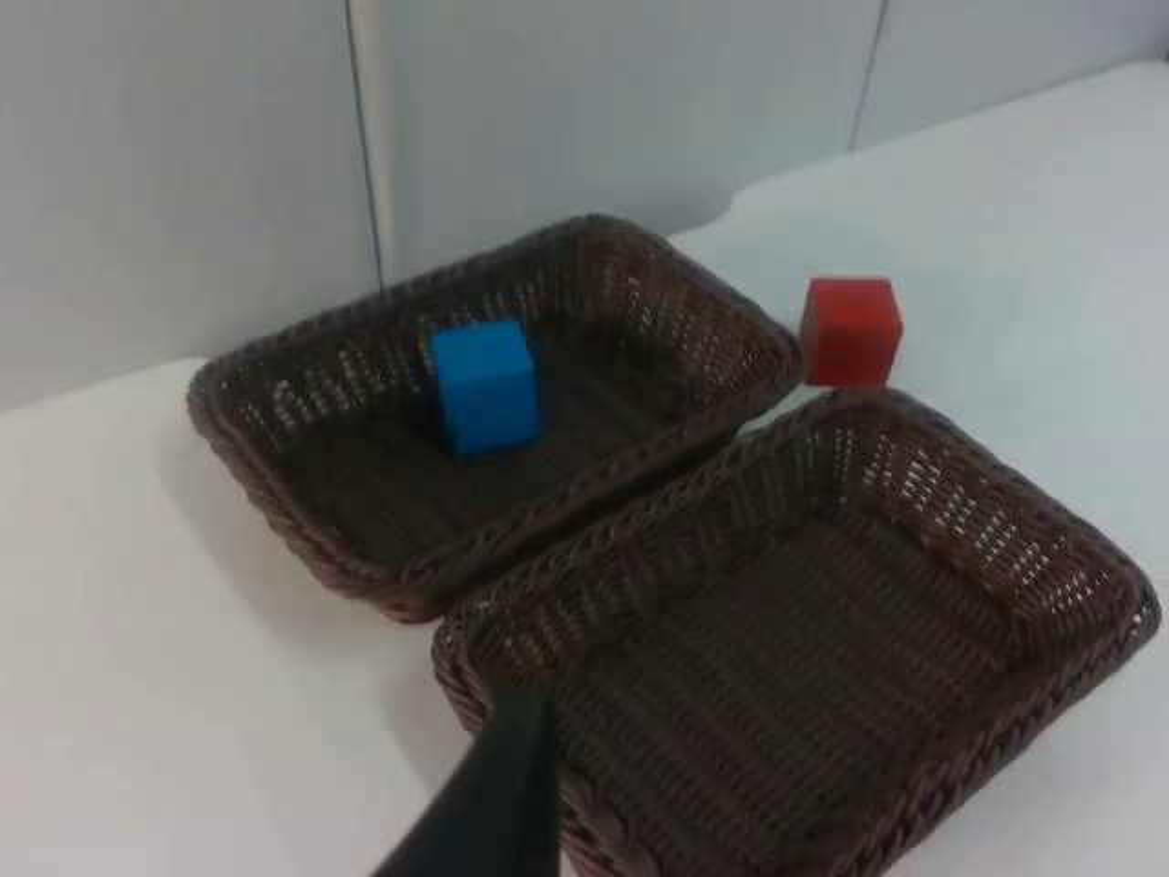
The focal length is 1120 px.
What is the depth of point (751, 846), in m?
0.465
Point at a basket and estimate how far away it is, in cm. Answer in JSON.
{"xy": [793, 653], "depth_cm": 53.5}
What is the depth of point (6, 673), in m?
0.526
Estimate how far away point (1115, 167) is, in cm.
89.0
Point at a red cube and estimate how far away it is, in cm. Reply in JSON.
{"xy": [850, 327], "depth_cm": 65.6}
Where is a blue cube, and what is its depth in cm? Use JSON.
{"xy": [484, 369], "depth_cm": 58.3}
